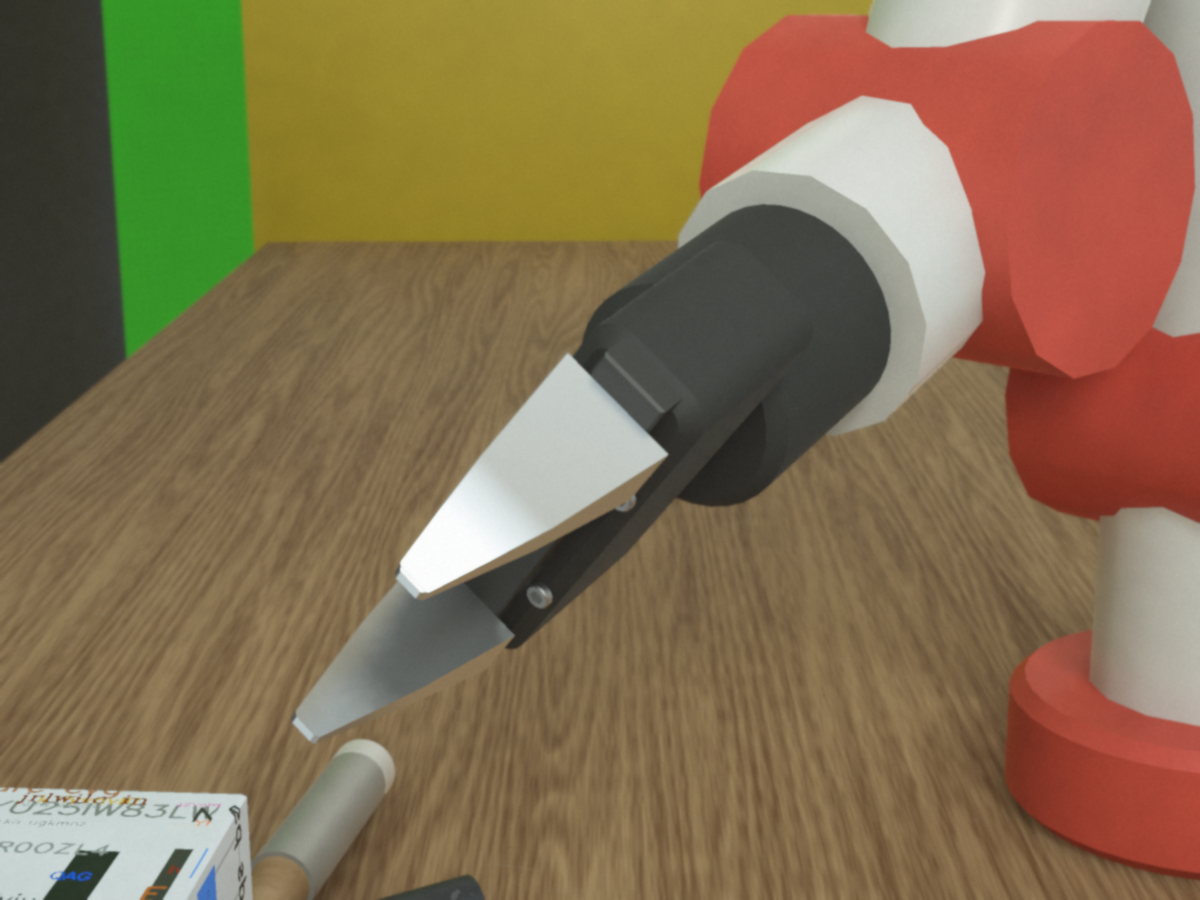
1. How far does the camera sit from the point at <945, 83>?
A: 15.6 inches B: 8.2 inches C: 29.5 inches
A
2. Which object, the point at <385, 326> or the point at <693, 198>, has more distance to the camera?
A: the point at <385, 326> B: the point at <693, 198>
B
3. How far is the point at <832, 138> from the point at <385, 326>?
A: 15.5 inches B: 69.5 inches C: 7.3 inches D: 32.8 inches
D
4. is the point at <1032, 687> more distant from the lens than the point at <832, 138>
A: No B: Yes
B
